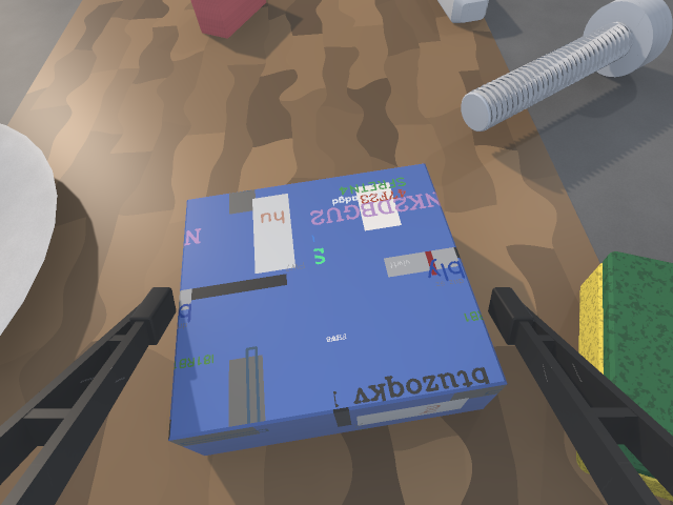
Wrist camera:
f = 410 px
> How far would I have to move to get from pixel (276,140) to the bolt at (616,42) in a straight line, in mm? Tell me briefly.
Pixel (276,140) and the bolt at (616,42) are 182 mm apart.
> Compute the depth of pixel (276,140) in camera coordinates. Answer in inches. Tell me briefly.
The camera is separated from pixel (276,140) by 8.8 in.
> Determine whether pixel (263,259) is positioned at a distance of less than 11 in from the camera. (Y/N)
Y
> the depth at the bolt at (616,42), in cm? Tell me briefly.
Along the camera's viewing axis, the bolt at (616,42) is 21.0 cm out.
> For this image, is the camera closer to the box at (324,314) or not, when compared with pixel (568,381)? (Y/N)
N
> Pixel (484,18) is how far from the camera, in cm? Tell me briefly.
The distance from the camera to pixel (484,18) is 27.7 cm.
